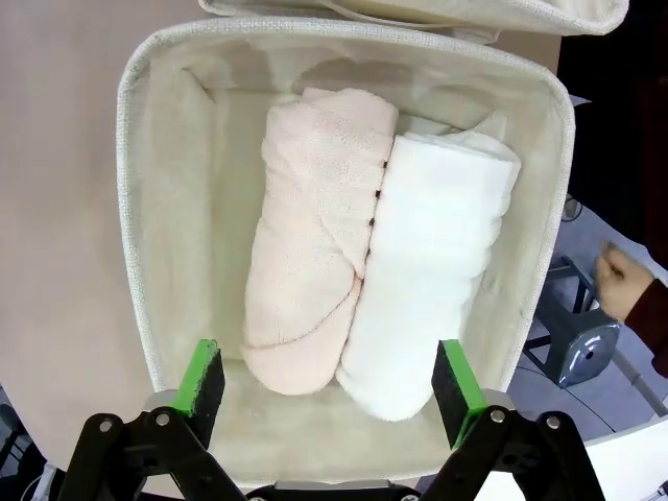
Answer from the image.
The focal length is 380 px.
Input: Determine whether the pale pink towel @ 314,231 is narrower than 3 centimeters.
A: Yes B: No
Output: B: No
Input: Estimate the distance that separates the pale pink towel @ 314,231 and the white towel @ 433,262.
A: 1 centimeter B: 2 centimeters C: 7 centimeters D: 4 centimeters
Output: C: 7 centimeters
